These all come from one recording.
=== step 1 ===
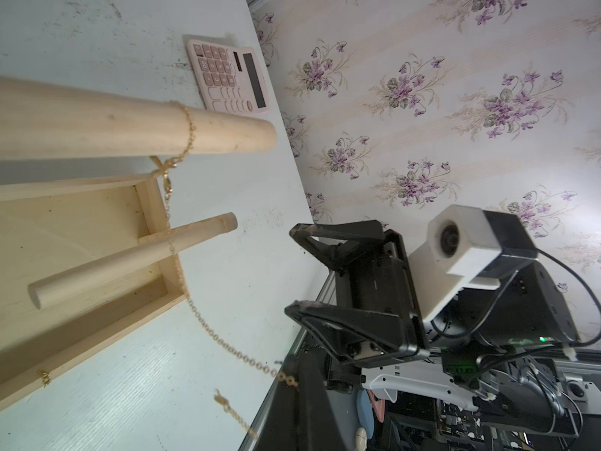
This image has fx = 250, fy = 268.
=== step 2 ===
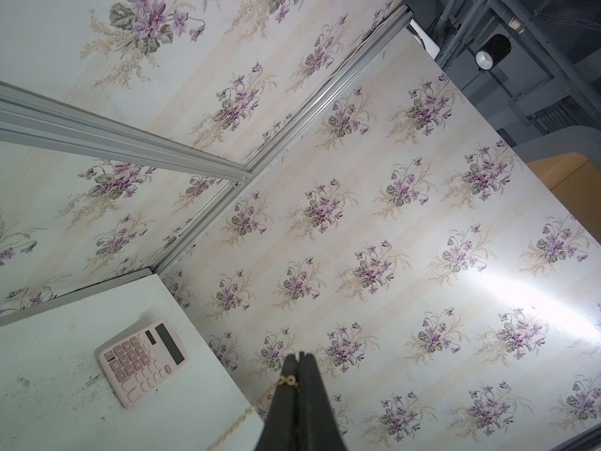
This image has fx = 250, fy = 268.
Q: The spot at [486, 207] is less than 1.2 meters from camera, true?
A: Yes
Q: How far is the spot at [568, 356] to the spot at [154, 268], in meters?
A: 1.128 meters
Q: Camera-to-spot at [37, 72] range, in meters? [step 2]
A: 0.231 meters
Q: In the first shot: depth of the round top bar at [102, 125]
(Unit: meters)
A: 0.072 meters
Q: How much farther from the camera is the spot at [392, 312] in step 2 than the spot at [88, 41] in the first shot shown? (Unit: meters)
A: 0.409 meters
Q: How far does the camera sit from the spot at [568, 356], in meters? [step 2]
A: 0.621 meters
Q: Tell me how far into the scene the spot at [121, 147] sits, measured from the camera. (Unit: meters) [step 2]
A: 0.300 meters
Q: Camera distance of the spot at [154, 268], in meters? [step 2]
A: 0.775 meters
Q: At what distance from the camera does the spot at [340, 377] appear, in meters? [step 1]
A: 0.513 meters
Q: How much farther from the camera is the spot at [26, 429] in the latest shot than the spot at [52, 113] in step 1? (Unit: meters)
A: 0.306 meters
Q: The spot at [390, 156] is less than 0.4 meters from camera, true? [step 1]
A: No
